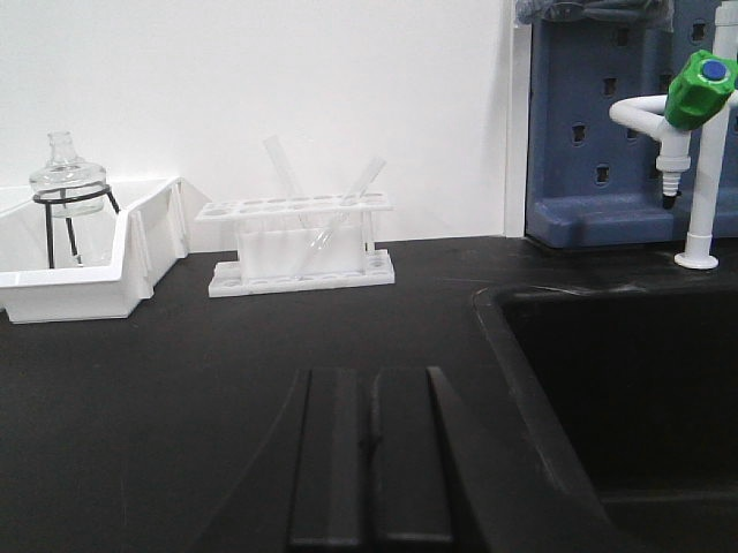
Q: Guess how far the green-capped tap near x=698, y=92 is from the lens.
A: 434 millimeters
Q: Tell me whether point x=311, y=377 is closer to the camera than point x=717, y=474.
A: yes
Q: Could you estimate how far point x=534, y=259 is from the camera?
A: 728 millimeters
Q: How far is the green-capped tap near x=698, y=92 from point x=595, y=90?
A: 326 millimeters
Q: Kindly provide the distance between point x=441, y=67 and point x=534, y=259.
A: 282 millimeters
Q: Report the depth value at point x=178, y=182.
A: 792 millimeters
